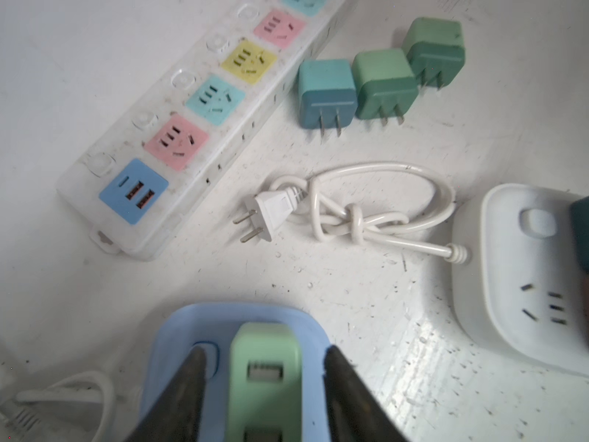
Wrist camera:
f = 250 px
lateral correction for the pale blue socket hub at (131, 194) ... left 0.084 m
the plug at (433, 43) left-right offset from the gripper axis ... right 0.140 m
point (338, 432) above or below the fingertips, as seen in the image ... below
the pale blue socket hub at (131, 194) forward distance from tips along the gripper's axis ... 0.090 m
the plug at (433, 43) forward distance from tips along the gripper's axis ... 0.174 m
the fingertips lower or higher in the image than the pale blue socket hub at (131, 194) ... lower
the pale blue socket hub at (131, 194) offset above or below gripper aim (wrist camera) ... up 0.027 m
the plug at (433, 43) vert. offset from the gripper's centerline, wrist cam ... up 0.114 m
